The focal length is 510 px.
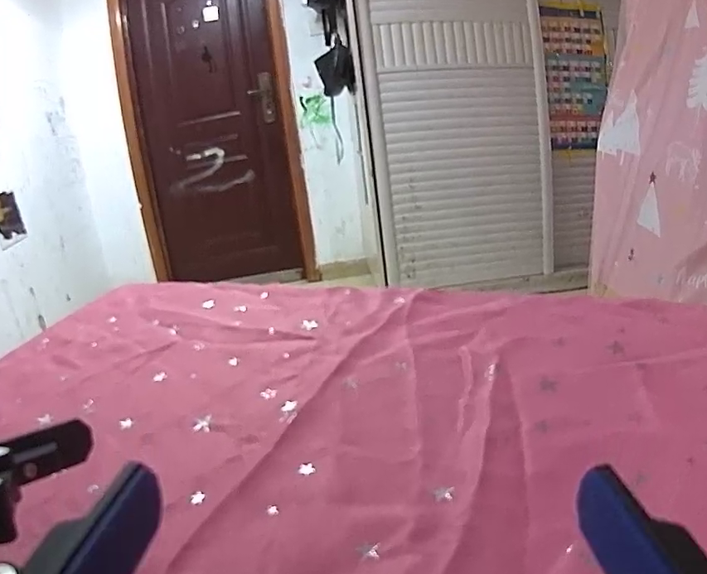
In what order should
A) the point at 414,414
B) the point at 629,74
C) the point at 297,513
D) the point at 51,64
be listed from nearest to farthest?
the point at 297,513
the point at 414,414
the point at 629,74
the point at 51,64

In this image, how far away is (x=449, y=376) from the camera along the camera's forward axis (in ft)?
0.929

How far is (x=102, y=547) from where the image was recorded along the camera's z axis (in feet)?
0.255

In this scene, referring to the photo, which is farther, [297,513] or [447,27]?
[447,27]

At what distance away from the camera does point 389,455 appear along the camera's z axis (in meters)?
0.224

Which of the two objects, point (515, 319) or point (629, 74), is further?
point (629, 74)

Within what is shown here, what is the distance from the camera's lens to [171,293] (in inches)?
19.18

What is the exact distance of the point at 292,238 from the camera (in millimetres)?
2757

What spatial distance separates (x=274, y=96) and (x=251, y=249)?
83.9cm

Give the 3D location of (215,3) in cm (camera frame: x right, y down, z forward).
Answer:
(-71.8, -149.0, 230.5)

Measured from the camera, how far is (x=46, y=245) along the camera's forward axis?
2.013 m

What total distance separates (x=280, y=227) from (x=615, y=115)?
180.5 cm

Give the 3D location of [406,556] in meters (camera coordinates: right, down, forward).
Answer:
(0.019, 0.097, 0.165)

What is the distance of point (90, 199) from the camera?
2507 mm

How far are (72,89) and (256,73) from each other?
3.280ft

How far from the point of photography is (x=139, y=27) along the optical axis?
2.290 m

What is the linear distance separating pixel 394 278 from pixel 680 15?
1.532 m

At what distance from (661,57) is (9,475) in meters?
1.625

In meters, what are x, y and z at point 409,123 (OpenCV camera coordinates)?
(0.220, -0.656, 1.966)

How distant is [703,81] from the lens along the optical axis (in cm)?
103.1

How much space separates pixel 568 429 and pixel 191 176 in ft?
8.736

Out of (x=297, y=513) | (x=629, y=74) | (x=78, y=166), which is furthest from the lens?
(x=78, y=166)

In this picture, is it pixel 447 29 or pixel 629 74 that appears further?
pixel 447 29
